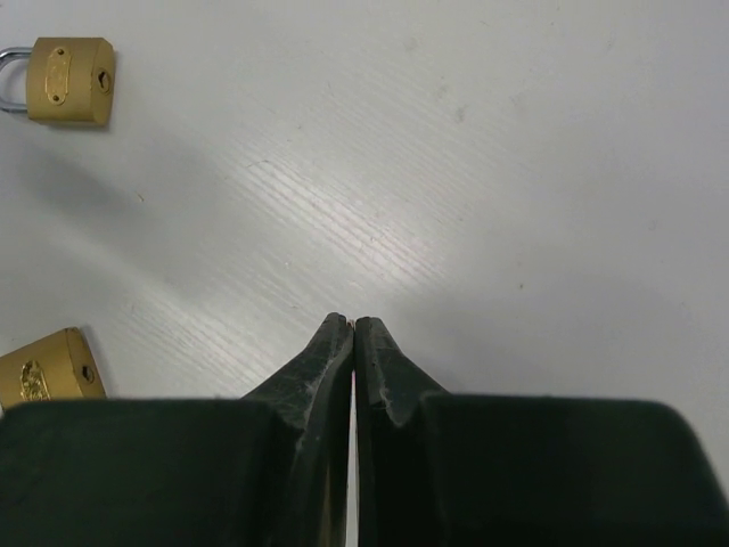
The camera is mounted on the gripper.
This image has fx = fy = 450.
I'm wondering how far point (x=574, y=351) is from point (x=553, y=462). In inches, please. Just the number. 8.5
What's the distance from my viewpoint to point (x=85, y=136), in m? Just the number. 0.254
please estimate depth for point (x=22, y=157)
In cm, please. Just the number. 25.6
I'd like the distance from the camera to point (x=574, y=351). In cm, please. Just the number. 22.2
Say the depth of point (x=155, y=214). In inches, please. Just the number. 9.7
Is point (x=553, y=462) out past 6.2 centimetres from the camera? nope
